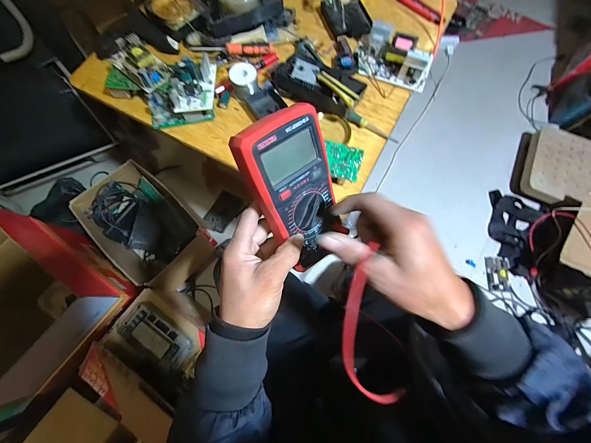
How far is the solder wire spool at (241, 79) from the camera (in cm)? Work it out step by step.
Endpoints: (243, 61), (243, 100)
Physical size ~ 7.8 cm
Apparent size = 100 - 61 = 39 px
Focal length ~ 260 px
Depth = focal length * physical size / apparent size = 260 * 7.8 / 39 = 52.0 cm
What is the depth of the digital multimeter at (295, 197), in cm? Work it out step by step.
Endpoints: (259, 119), (326, 254)
Physical size ~ 17.4 cm
Apparent size = sqrt((326 - 259)**2 + (254 - 119)**2) = 151 px
Depth = focal length * physical size / apparent size = 260 * 17.4 / 151 = 30.0 cm
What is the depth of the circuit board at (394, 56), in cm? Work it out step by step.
Endpoints: (359, 45), (430, 68)
Physical size ~ 15.7 cm
Apparent size = sqrt((430 - 359)**2 + (68 - 45)**2) = 75 px
Depth = focal length * physical size / apparent size = 260 * 15.7 / 75 = 54.4 cm
